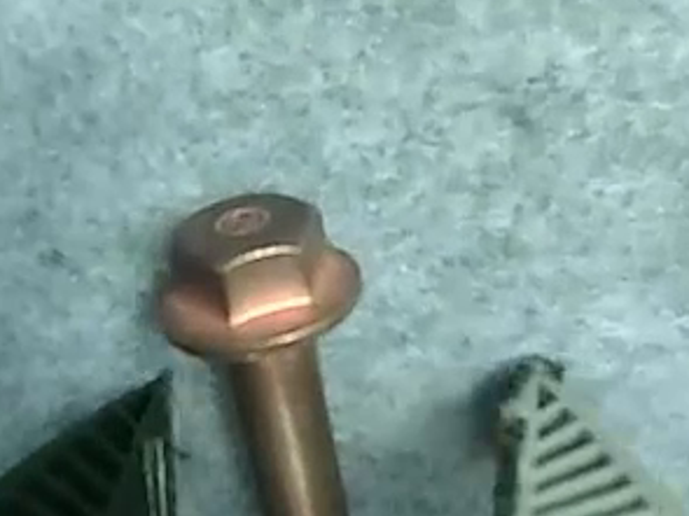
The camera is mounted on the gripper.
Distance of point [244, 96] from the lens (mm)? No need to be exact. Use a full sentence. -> The distance from the camera to point [244, 96] is 109 mm.
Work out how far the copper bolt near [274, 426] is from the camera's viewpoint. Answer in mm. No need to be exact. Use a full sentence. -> The copper bolt near [274, 426] is at a depth of 110 mm.
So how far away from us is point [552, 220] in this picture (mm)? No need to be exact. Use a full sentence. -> The range from the camera to point [552, 220] is 120 mm.
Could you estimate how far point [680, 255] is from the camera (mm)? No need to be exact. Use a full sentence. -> The z-distance from the camera to point [680, 255] is 124 mm.
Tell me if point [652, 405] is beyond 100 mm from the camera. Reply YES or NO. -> YES
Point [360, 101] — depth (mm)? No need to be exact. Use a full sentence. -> From the lens, point [360, 101] is about 112 mm away.
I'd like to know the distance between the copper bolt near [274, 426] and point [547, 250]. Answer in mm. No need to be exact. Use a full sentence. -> The straight-line distance between the copper bolt near [274, 426] and point [547, 250] is 36 mm.
